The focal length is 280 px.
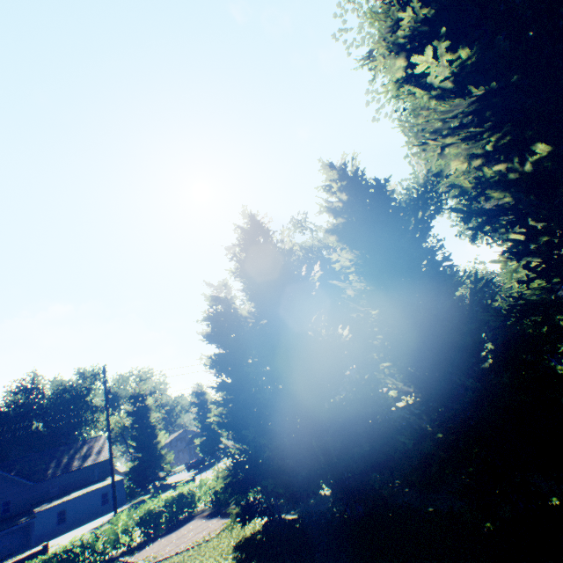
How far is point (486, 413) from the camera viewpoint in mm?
6547

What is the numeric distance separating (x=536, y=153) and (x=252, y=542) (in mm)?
15929

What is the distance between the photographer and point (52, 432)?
49812mm

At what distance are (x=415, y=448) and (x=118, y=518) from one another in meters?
20.0

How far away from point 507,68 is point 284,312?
379 inches

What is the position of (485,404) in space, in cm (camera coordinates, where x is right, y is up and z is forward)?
(436, -263, 603)

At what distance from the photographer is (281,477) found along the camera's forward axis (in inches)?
394

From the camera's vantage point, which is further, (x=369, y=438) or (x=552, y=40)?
(x=369, y=438)

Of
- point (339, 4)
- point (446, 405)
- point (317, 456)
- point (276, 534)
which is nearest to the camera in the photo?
point (446, 405)

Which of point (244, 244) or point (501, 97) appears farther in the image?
point (244, 244)

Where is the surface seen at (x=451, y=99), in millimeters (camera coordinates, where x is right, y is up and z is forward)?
(4637, 4948, 7668)

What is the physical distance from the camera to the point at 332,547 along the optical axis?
8.74 m

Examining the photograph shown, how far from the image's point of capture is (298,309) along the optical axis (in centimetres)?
1267

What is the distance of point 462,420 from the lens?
7.38 metres

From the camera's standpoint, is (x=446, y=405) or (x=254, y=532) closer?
(x=446, y=405)

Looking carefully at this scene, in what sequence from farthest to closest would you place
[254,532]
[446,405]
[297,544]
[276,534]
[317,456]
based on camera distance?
[254,532] → [276,534] → [297,544] → [317,456] → [446,405]

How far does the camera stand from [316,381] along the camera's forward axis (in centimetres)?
1074

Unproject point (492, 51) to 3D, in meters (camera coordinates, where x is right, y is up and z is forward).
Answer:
(4.82, 5.26, 6.44)

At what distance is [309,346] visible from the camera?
12203mm

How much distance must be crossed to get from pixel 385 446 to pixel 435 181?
54.8 ft

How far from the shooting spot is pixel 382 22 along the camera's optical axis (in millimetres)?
9117

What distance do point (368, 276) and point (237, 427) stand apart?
924 cm

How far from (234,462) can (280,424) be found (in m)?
2.48
